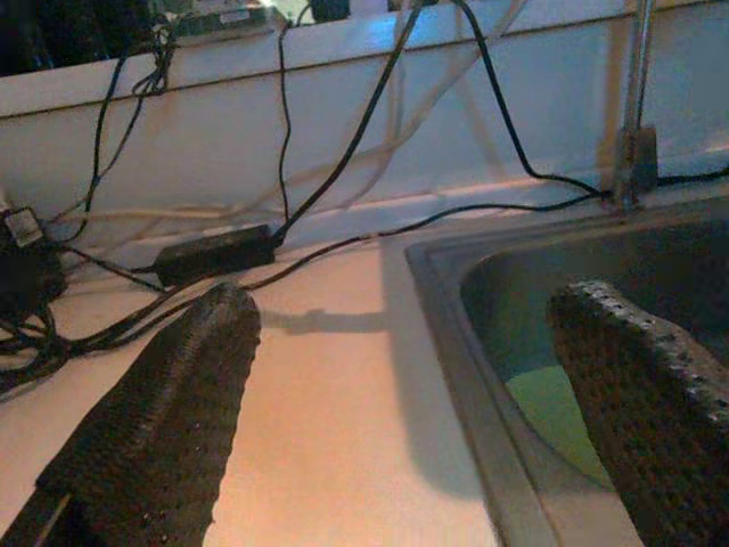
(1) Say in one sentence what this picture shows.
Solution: An open gripper is over a light counter with black cables on it, next to a metal sink.
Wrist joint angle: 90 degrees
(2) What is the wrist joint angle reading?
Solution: The wrist joint angle reads 90 degrees.
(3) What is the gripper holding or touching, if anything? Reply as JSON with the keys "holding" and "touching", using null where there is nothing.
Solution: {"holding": null, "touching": null}
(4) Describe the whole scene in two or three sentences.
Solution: Two dark, textured gripper fingers reach over a light countertop beside a metal sink with something pale green inside it. Black cables run along the counter and up the white wall behind it, and a black box-shaped adapter lies among them. A shadow falls across the counter next to the sink.
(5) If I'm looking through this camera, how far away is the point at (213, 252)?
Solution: Approx. 50.9 centimetres
